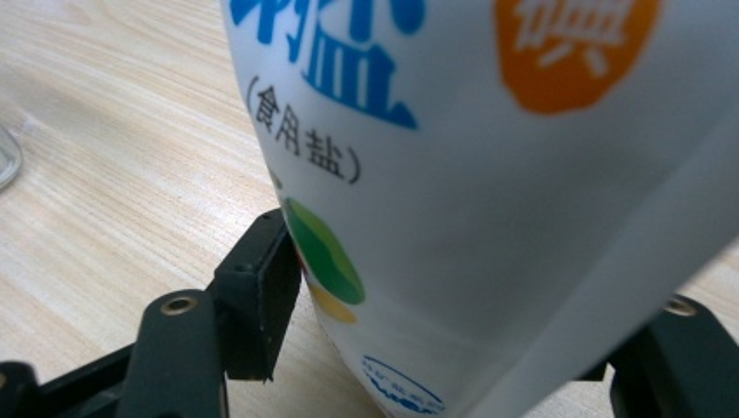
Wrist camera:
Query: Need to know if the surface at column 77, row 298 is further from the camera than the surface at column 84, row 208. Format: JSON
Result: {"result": false}
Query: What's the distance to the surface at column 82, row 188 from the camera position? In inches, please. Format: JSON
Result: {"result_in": 6.0}
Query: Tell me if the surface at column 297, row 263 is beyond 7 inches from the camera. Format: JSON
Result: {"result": false}
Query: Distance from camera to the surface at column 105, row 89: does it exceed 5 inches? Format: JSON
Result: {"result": true}
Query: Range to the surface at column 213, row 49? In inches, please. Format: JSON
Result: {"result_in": 9.1}
